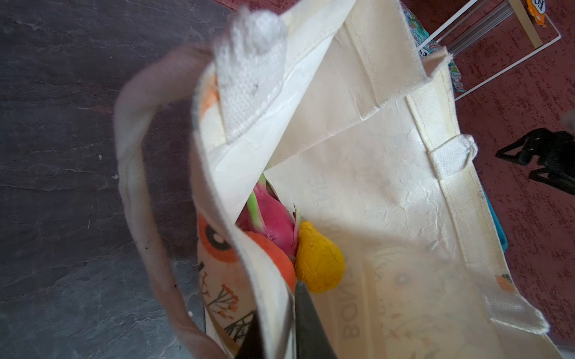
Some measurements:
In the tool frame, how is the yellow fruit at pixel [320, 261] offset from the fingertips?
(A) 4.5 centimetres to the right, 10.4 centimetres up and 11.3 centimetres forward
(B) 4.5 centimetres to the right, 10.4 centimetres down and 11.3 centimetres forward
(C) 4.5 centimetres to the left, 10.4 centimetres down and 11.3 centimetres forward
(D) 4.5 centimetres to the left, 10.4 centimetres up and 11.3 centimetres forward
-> B
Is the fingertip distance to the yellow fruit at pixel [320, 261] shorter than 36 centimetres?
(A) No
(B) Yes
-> B
